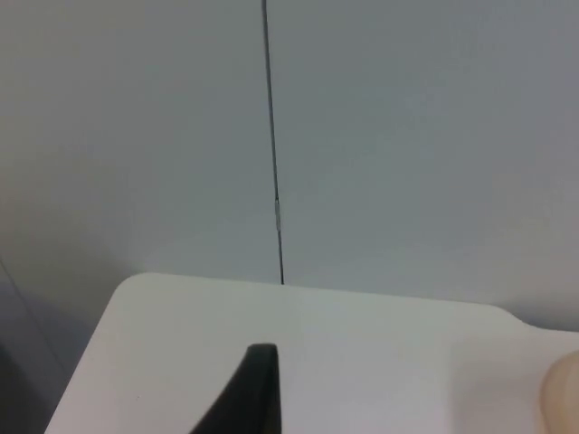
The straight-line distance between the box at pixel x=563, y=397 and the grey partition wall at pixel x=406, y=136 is 0.262 metres.
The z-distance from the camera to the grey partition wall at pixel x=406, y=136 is 0.529 metres.
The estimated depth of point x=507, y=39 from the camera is 0.449 metres.
